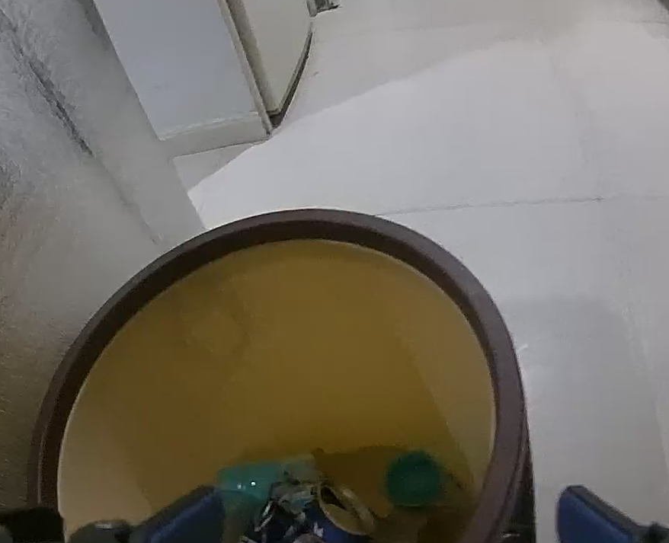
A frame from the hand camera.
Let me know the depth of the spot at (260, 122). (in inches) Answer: 50.7 in
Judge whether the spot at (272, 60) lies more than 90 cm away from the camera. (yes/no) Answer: yes
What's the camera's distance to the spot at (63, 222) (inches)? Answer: 17.3 in
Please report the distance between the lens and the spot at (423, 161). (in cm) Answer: 113.5 cm
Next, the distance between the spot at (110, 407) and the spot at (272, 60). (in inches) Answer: 44.8 in
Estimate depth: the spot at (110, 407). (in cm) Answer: 32.0 cm
